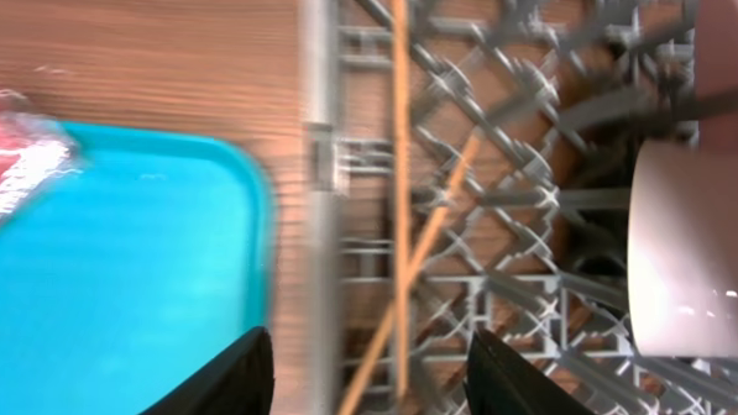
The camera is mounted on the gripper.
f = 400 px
Need depth of pixel (413, 171) from the camera. Round it. Reply in plain English.
=> Pixel (413, 171) sits 27 centimetres from the camera.
What's the z-distance of pixel (702, 405) from the camera? Round it. Reply in plain English.
=> The estimated depth of pixel (702, 405) from the camera is 27 centimetres.
distance camera pixel (361, 230)
Round it. Reply in plain English.
=> The distance from the camera to pixel (361, 230) is 27 centimetres.
Pixel (419, 225) is how far from the camera? Round it. Reply in plain English.
=> Pixel (419, 225) sits 27 centimetres from the camera.
Along the viewing direction, how far away is pixel (271, 255)? Round it. Reply in plain English.
=> Pixel (271, 255) appears at a camera distance of 27 centimetres.
So how far away from us is pixel (649, 195) in this picture? Round it. Reply in plain English.
=> The depth at pixel (649, 195) is 18 centimetres.
Distance from pixel (702, 405) to pixel (271, 255)? Round it. Reply in plain English.
=> The Euclidean distance from pixel (271, 255) to pixel (702, 405) measures 31 centimetres.
How far into the scene is pixel (218, 330), counting from the camera? Round it. Reply in plain English.
=> The distance between the lens and pixel (218, 330) is 26 centimetres.
